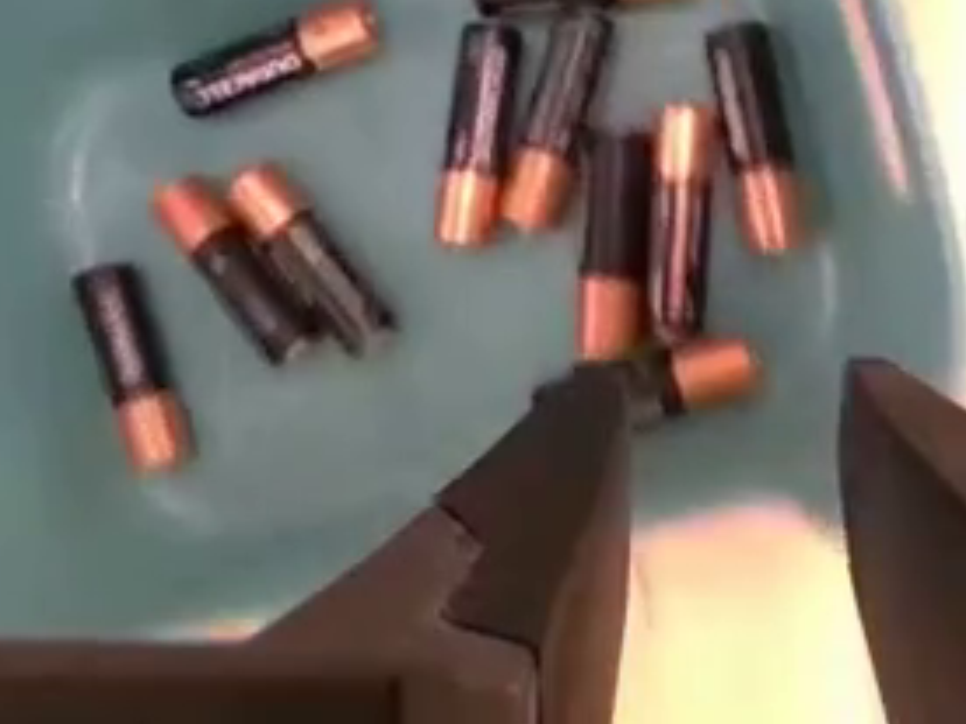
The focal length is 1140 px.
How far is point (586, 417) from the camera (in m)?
0.092
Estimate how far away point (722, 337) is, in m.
0.241
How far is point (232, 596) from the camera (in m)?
0.238
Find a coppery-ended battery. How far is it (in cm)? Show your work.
Pixel: (327, 40)
Endpoints: (172, 94), (376, 19)
Size in pixels = √((376 - 172)² + (94 - 19)²) = 217 px
Physical size ≈ 5.1 cm
Depth = focal length · physical size / size in pixels = 1140 · 5.1 / 217 = 26.8 cm
